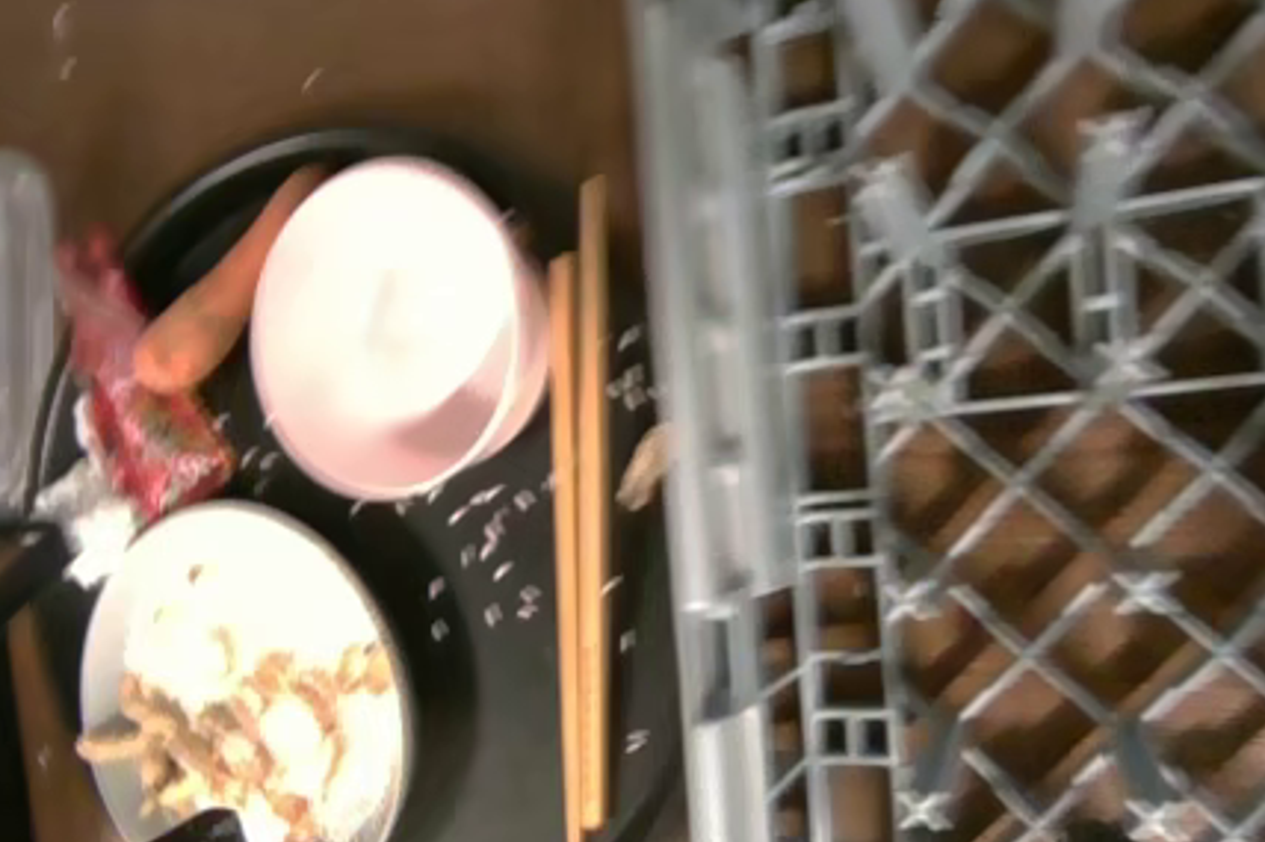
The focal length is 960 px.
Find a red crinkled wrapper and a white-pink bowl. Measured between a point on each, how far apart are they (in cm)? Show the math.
Red crinkled wrapper: at (166, 459), depth ≈ 43.7 cm
White-pink bowl: at (397, 320), depth ≈ 39.9 cm
Gap across the image ≈ 12.8 cm
Depth gap = 43.7 - 39.9 = 3.8 cm
Distance = √(gap across the image² + depth gap²) = √(12.8² + 3.8²) = 13.4 cm
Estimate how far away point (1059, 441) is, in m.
0.297
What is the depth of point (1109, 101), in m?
0.293
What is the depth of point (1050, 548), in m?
0.307
